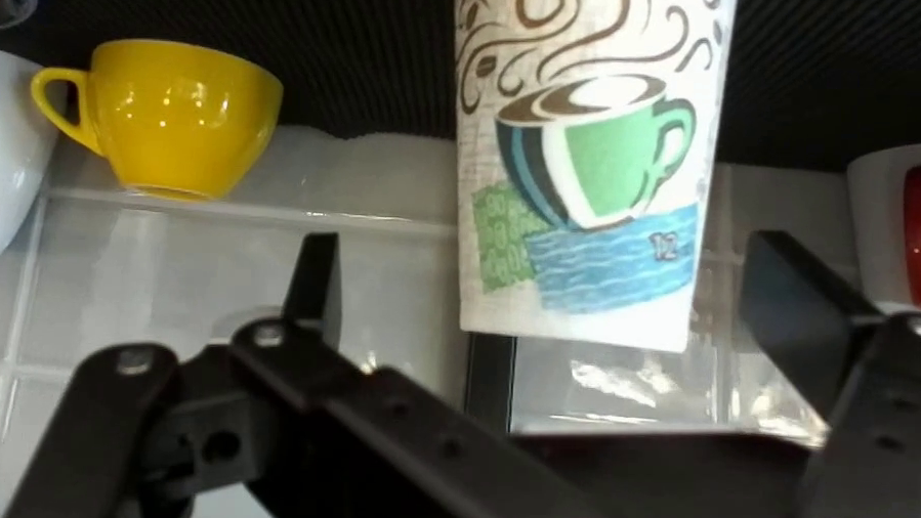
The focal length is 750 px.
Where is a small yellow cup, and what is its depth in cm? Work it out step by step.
Position in the image: (177, 99)
Edges: (30, 89), (269, 141)
Apparent size = √((269 - 30)² + (141 - 89)²) = 245 px
True size ≈ 11.4 cm
Distance from the camera = focal length · true size / apparent size = 750 · 11.4 / 245 = 34.9 cm
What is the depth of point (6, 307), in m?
0.44
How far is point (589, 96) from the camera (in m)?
0.18
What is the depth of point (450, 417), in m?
0.09
